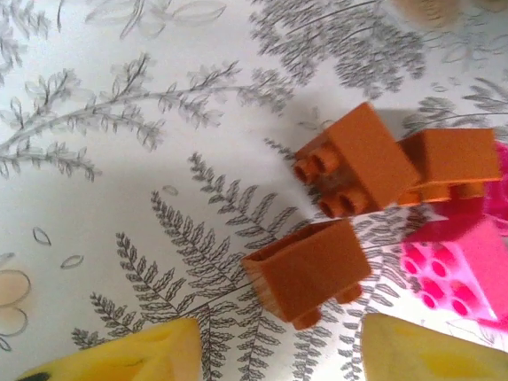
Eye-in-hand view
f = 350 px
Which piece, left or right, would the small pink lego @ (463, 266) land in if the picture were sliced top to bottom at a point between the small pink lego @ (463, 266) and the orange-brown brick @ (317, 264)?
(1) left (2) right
2
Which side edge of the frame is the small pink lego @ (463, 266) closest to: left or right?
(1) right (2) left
1
